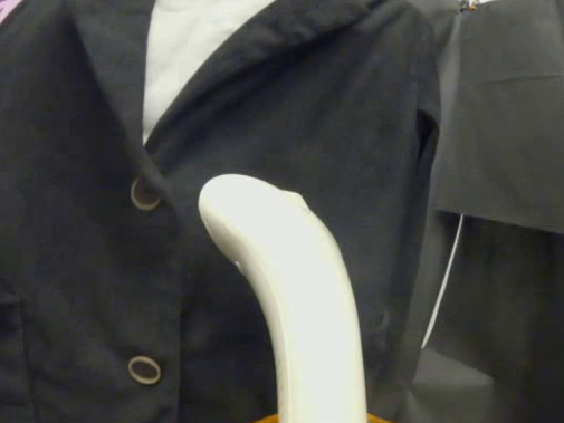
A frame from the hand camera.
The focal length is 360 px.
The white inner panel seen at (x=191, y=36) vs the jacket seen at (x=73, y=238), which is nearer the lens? The jacket.
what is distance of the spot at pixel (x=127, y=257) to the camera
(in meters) 0.202 m.
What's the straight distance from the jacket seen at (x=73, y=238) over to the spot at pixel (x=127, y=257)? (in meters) 0.040 m.
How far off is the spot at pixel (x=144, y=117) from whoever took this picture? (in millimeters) 213 mm.
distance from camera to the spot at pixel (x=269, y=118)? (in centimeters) 24.3 cm.
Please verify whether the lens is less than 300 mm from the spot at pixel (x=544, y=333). No.
